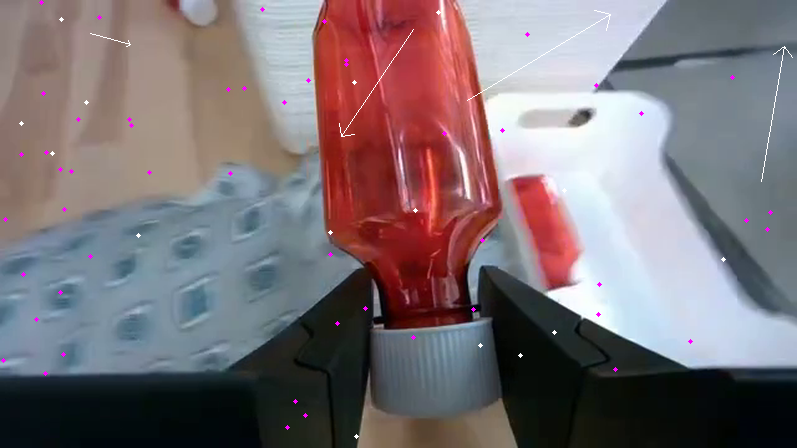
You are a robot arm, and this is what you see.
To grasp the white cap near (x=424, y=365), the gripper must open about 1.8 centimetres.
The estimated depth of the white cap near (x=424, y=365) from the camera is 8.2 centimetres.
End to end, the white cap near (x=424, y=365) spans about 2.7 centimetres.
